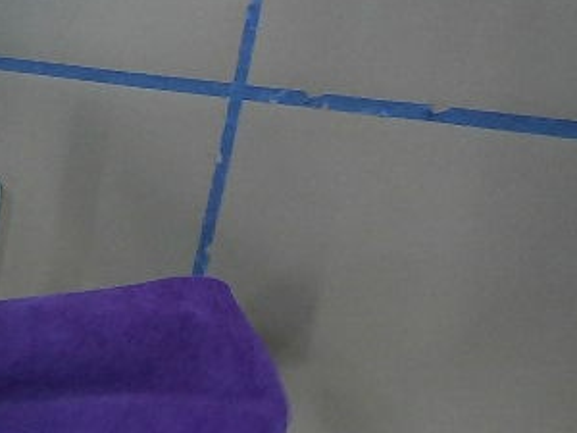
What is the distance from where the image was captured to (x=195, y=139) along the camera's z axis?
0.581 m

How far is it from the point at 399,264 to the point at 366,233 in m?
0.027

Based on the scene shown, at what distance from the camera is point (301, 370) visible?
0.532 m

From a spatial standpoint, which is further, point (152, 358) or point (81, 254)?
point (81, 254)

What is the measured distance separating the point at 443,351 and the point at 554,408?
0.064m

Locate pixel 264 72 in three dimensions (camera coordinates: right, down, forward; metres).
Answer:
(-0.015, -0.092, 0.566)

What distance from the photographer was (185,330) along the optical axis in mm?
479

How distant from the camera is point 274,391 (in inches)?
19.76

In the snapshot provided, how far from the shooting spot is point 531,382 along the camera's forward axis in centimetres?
47.9

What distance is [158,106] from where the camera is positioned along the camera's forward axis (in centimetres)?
59.6

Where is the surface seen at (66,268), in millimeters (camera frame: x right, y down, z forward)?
(-154, 36, 611)

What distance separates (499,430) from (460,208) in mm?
120

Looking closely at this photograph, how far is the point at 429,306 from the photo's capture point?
50.5 cm

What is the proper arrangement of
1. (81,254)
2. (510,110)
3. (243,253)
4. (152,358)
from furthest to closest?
(81,254)
(243,253)
(510,110)
(152,358)

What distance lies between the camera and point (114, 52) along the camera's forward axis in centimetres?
61.7

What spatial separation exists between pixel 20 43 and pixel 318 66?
245 mm

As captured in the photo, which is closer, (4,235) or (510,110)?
(510,110)

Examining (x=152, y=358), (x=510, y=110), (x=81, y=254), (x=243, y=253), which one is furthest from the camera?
(x=81, y=254)

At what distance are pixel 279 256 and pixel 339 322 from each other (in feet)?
0.181

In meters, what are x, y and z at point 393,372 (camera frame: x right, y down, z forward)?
(0.059, 0.088, 0.509)

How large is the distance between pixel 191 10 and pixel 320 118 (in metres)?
0.126

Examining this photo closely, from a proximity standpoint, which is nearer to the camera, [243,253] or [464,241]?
[464,241]

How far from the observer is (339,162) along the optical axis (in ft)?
1.764
